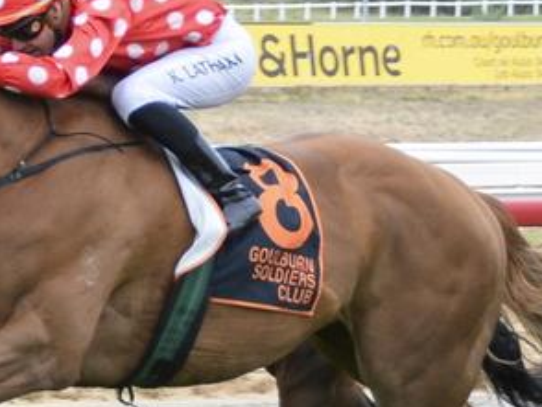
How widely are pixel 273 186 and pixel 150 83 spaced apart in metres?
0.49

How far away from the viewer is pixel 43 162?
1150 centimetres

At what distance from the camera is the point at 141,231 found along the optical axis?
11.6 metres

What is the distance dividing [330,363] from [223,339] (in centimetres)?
140

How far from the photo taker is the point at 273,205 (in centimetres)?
1209

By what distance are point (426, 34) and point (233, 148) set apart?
6092 cm

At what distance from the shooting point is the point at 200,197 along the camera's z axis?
38.6ft

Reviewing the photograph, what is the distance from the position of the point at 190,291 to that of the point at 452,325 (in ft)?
3.45

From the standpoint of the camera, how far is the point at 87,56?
11.5m

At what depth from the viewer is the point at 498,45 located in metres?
73.7

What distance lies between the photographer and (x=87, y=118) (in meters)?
11.8

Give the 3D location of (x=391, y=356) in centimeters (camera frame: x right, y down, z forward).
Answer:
(34, 43, 1237)

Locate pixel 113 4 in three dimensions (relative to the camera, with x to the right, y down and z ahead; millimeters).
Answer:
(-417, -526, 11771)

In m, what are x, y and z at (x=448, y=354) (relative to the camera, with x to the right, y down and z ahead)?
(0.50, 0.42, 12.45)

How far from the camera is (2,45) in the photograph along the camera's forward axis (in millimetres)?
11980

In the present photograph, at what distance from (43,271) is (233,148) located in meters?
1.27

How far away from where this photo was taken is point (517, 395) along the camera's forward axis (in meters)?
13.9

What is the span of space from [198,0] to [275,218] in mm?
686
